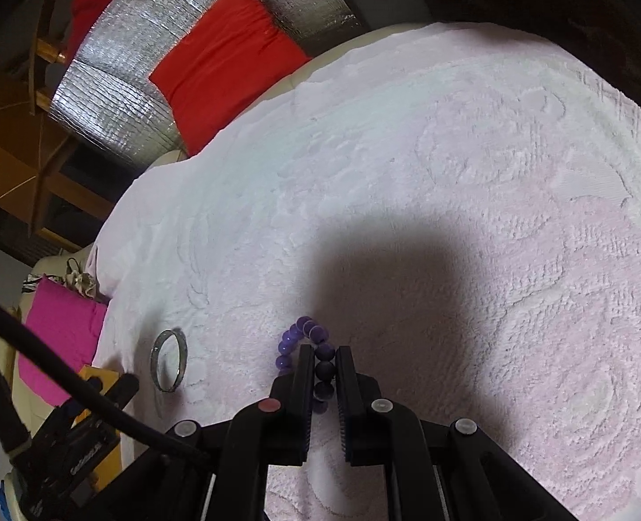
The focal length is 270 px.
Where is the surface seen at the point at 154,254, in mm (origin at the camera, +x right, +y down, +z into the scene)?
(-271, -13, 387)

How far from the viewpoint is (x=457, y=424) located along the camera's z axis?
2.51 inches

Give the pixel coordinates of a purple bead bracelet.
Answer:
[305, 341]

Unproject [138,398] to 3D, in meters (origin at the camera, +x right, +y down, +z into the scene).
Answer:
(-0.227, 0.165, 0.250)

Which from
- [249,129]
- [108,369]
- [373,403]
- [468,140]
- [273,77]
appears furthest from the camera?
[273,77]

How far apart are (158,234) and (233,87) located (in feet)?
1.301

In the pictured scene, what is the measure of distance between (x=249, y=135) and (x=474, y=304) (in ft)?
1.116

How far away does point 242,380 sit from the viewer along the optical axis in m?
0.165

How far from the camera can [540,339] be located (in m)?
0.085

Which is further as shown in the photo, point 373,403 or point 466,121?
point 466,121

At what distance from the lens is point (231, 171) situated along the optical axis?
0.314 meters

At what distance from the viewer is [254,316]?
184mm

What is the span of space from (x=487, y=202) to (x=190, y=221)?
335 mm

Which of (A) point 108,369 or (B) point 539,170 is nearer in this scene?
(B) point 539,170

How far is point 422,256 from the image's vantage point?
13.5cm

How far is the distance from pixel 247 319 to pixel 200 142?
0.605 metres

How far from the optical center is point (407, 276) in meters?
0.134

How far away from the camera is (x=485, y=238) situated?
118 mm

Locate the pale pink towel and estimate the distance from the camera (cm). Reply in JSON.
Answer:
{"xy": [450, 190], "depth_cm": 14.0}
